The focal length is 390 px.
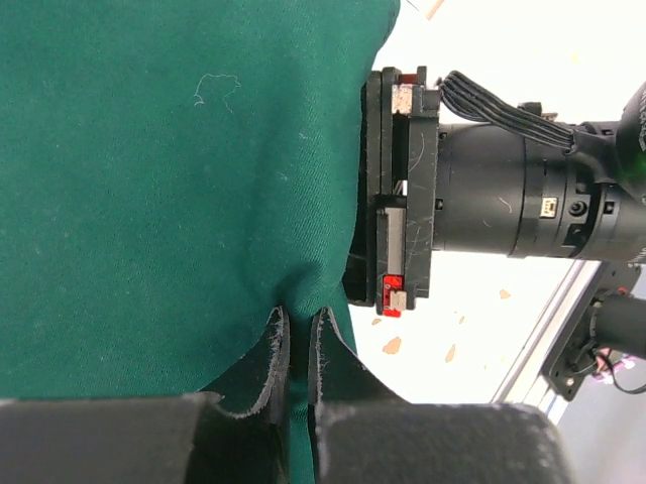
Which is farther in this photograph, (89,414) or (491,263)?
(491,263)

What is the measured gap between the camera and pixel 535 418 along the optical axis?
1.29 inches

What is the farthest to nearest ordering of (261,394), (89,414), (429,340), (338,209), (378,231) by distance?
(429,340)
(378,231)
(338,209)
(261,394)
(89,414)

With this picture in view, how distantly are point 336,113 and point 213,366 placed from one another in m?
0.106

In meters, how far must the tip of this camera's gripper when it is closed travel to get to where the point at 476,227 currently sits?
0.074

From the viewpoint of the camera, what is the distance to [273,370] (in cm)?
8.6

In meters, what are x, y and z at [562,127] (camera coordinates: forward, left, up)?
(0.143, -0.086, 0.043)

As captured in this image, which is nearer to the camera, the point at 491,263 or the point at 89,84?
the point at 89,84

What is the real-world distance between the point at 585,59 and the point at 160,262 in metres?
0.452

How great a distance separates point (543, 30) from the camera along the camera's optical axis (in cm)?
35.6

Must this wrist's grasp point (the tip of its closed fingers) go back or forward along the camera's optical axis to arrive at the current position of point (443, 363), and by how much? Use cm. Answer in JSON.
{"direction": "forward", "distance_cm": 19.8}

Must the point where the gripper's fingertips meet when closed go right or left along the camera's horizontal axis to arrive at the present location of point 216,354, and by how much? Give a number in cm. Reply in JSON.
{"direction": "left", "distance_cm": 3.6}

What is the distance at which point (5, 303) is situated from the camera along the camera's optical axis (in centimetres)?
14.0

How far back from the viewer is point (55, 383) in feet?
0.478

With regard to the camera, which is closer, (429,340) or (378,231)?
(378,231)

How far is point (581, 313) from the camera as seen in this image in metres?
0.430

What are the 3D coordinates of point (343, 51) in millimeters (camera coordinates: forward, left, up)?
(135, -5, 67)

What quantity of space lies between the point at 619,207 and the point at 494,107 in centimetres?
5.7

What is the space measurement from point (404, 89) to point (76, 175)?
121 mm

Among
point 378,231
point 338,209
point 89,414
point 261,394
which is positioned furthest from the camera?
point 378,231

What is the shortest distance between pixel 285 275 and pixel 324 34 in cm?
8.3

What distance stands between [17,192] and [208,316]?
0.080 metres

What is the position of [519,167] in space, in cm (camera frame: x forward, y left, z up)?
(14.7, -7.1, 2.9)

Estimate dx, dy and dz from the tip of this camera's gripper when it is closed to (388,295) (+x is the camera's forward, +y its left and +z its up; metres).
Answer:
(0.018, -0.033, 0.003)

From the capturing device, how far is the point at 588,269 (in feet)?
1.441

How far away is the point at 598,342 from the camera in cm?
44.0

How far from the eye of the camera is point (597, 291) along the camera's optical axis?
44.1 cm
